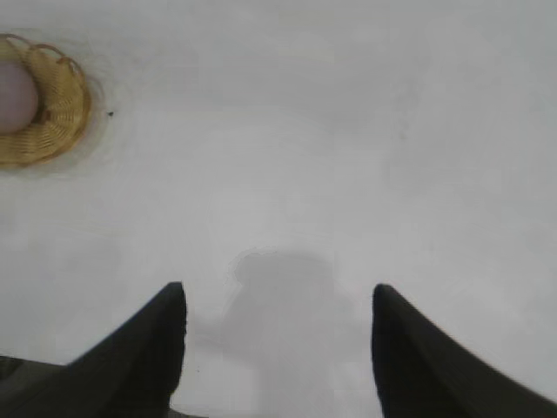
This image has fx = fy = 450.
> How far is the spot at pixel (274, 84) from where the picture was taken in mm? Answer in JSON.
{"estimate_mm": 432}
> Check if the spot at pixel (479, 57) is closer to camera than the spot at pixel (394, 319). Answer in JSON.
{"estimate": false}
> What's the z-distance of the spot at pixel (173, 313) from the camera in mm? Answer in JSON.
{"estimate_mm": 105}
> What depth would a depth sensor at the camera report for the spot at pixel (118, 345) in mm? Answer in JSON.
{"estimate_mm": 88}
